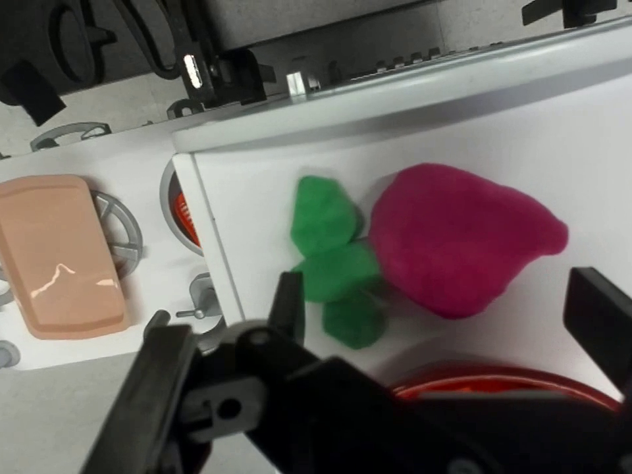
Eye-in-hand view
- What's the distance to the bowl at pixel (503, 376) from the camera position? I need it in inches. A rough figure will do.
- ~8 inches
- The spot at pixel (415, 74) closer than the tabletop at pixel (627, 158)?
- Yes
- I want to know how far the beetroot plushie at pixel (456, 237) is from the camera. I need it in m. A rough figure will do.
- ~0.17 metres
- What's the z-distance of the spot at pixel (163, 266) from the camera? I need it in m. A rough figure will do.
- ~0.67 metres
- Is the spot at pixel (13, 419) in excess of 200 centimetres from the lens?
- No
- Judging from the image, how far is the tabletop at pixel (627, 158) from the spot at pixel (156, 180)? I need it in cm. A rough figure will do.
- ~56 centimetres
